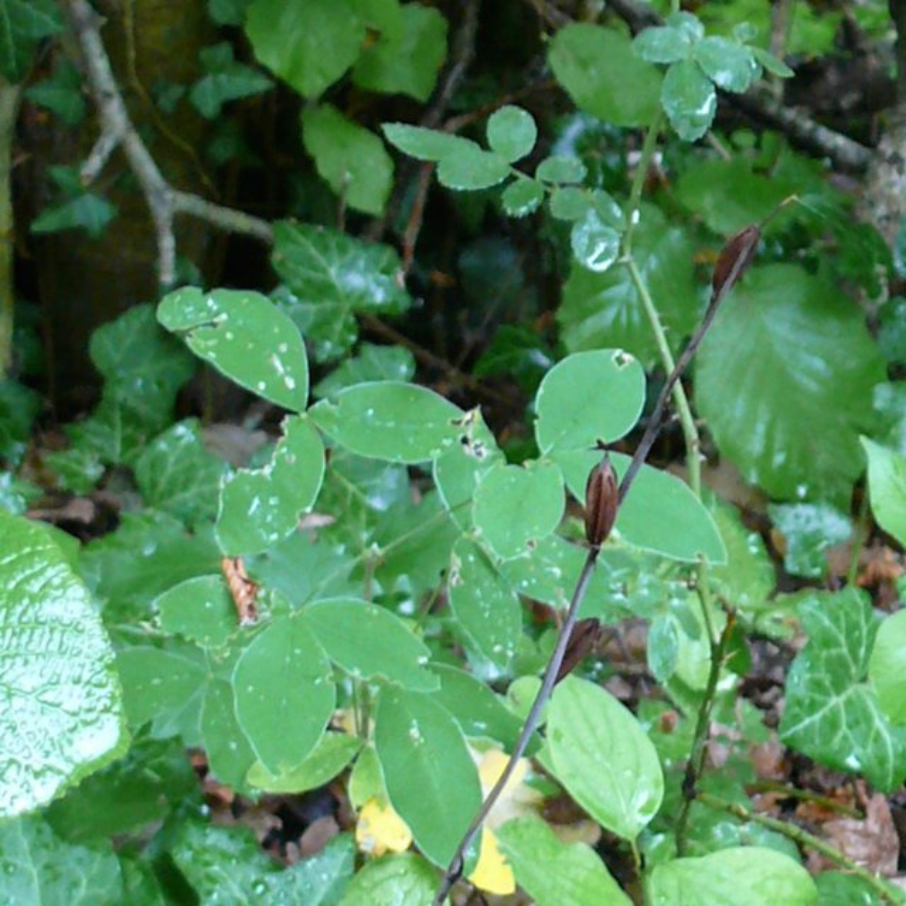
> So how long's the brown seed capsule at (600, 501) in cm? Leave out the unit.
2.0
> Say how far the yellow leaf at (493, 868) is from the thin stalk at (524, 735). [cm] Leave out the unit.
9.8
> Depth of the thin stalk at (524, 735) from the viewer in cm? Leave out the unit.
34.4
